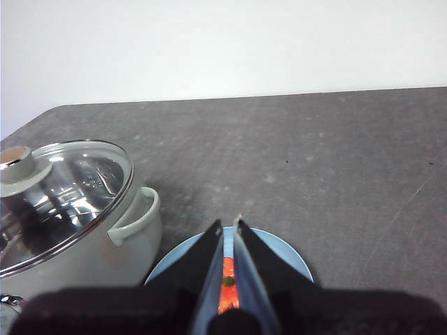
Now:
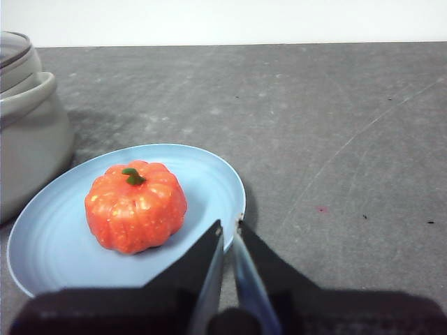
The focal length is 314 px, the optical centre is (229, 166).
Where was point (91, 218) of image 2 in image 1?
hidden
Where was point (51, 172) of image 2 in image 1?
[152, 260]
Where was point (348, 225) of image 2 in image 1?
hidden
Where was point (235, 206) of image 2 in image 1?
hidden
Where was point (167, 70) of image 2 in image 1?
[219, 130]
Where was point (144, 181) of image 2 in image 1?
hidden
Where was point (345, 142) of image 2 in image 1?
[393, 215]
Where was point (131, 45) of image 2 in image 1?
[180, 98]
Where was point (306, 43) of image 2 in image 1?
[344, 91]
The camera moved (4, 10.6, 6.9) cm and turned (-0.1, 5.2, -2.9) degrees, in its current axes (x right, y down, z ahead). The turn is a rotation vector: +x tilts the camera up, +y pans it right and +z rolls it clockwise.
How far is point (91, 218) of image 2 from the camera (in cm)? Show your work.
Same point in image 1: hidden, so can't triangulate
Estimated depth ≈ 23.8 cm
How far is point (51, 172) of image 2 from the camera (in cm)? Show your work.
Same point in image 1: (152, 260)
Lens distortion: small
Without the rotation = (152, 260) rotated by (0.1, -5.2, 2.9) degrees = (116, 257)
Shift in y = 257 − 172 = 85 px
Pixels from centre = 257 − 166 = 91 px
Depth = (focal length × move down − pixels from centre × move ahead) / shift = (314 × 10.6 − 91 × 6.9) / 85 = (3328.4 − 627.9) / 85 = 2700.5 / 85 = 31.8 cm
